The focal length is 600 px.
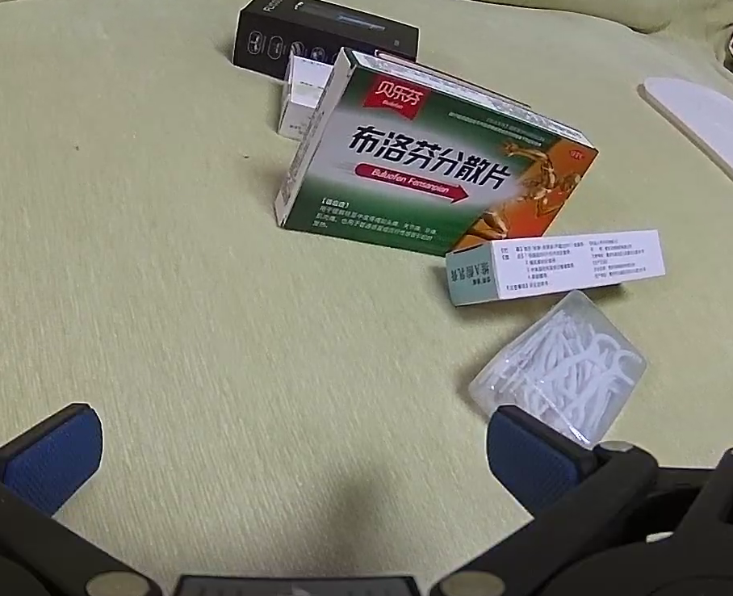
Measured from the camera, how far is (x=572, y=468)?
0.341ft

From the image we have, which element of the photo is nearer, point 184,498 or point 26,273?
point 184,498

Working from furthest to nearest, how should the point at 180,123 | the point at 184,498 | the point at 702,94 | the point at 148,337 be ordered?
the point at 702,94 → the point at 180,123 → the point at 148,337 → the point at 184,498

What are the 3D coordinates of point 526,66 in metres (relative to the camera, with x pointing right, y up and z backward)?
(0.155, 0.214, -0.529)

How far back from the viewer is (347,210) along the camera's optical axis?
0.902 ft

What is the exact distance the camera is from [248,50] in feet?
1.241

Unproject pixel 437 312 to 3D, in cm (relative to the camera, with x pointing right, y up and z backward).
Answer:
(3.2, -0.7, -27.7)

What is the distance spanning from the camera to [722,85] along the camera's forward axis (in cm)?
80.1

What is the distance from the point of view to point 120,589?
60 millimetres

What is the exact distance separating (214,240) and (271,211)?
0.036 m

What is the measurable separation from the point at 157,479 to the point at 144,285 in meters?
0.089

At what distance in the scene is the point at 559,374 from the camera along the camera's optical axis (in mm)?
251

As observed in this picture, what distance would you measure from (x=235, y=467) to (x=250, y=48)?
0.949 feet

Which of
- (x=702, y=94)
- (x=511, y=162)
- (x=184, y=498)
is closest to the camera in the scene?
(x=184, y=498)

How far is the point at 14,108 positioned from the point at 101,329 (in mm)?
175

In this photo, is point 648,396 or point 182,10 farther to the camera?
point 182,10

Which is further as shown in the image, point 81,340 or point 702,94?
point 702,94

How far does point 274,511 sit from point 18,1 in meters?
0.447

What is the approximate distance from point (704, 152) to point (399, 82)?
0.431 metres

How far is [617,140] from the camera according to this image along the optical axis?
0.473 metres

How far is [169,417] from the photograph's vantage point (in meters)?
0.202

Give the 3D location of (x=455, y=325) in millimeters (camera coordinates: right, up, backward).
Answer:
(41, -12, -274)

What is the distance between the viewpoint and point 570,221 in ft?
1.205
